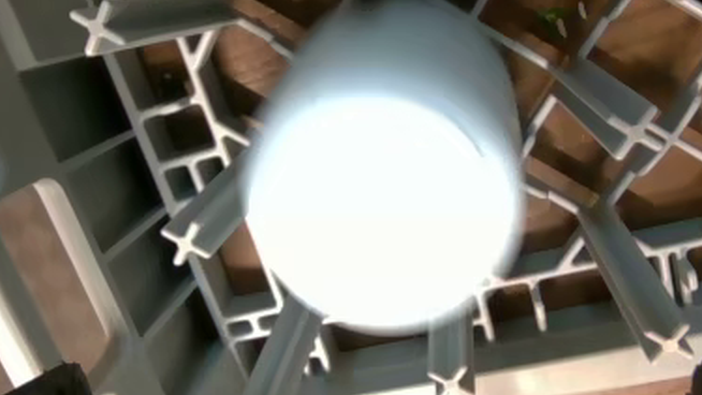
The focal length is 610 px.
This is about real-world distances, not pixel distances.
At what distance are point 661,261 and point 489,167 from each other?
133 millimetres

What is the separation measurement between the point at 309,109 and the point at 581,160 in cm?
13.9

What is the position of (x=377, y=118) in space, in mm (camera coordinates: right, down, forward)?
(5, -15, 115)

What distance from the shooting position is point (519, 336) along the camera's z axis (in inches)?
9.12

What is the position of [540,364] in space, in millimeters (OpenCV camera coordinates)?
(69, 61, 218)

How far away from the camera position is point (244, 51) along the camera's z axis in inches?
8.90

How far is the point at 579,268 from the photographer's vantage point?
0.716 ft

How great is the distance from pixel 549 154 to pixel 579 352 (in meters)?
0.073

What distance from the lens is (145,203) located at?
0.761ft

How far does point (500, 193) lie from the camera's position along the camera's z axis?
11.8 centimetres

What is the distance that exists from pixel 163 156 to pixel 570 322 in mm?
167

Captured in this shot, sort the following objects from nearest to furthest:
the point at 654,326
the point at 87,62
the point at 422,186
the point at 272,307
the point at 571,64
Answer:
the point at 422,186 < the point at 654,326 < the point at 571,64 < the point at 87,62 < the point at 272,307

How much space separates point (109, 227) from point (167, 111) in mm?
44

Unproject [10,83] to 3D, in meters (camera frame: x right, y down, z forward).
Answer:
(-0.095, -0.032, 0.174)

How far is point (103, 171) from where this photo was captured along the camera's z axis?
21.1 cm

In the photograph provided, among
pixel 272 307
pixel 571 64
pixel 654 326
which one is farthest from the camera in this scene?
pixel 272 307

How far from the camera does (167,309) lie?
0.724 feet

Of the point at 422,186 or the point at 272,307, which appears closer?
the point at 422,186

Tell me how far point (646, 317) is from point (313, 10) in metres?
0.147

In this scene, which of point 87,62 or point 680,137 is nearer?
point 680,137

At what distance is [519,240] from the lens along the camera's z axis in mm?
232

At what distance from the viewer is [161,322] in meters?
0.216

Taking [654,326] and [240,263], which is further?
[240,263]
